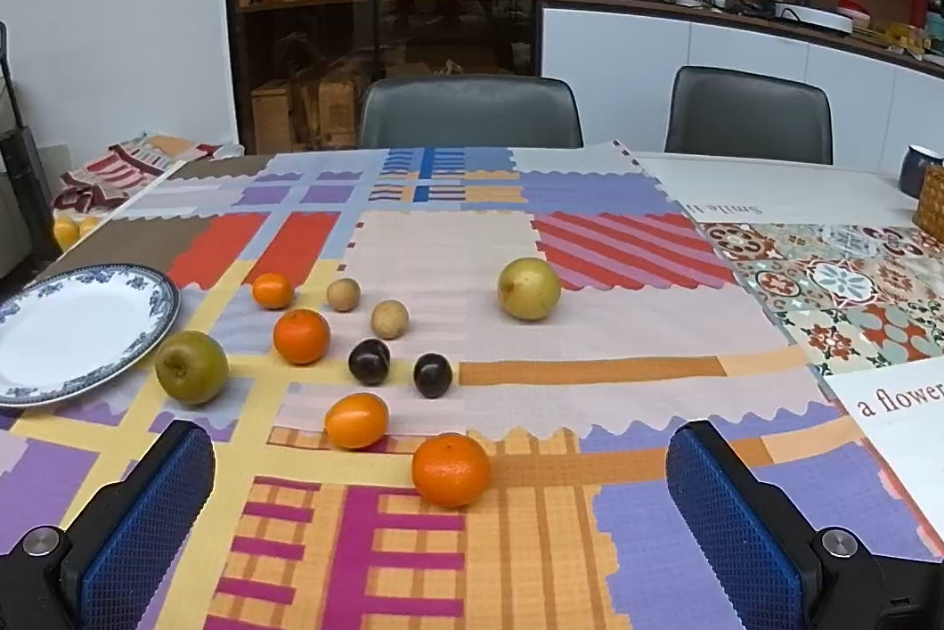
Which side of the orange at 450,465, left or right in the camera view, faces away from the green fruit at 192,369? right
Which vertical edge of the frame is the closest one to the plate at 69,332, left or right? left
If I tell someone standing where the camera is to look left of the orange at 450,465 to find the green fruit at 192,369, is that correct advice? yes
Reading the photo row by row from the bottom, which of the orange at 450,465 or the green fruit at 192,369 would you reach first? the orange
